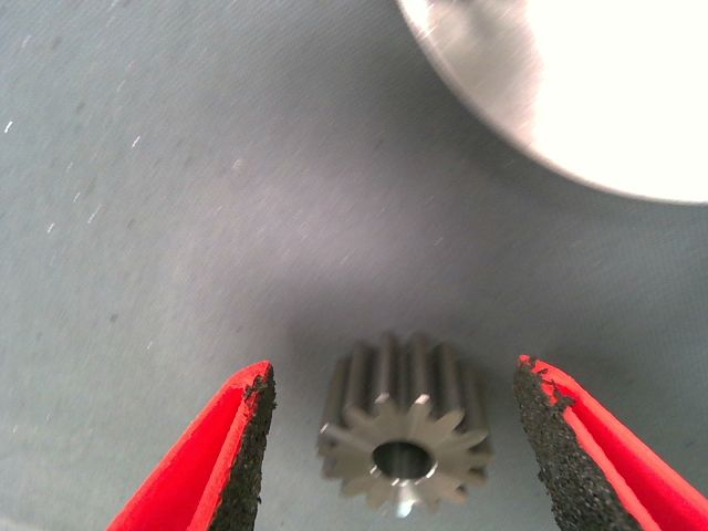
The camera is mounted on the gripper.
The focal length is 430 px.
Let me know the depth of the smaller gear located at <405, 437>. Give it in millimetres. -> 96 millimetres
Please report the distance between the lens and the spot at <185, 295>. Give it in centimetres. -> 11.3 centimetres
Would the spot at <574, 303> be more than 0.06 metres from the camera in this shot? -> yes
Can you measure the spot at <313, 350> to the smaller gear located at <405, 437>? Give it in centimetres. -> 3.5 centimetres
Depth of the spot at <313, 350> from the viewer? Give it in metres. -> 0.117 metres
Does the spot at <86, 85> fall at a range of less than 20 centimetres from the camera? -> yes
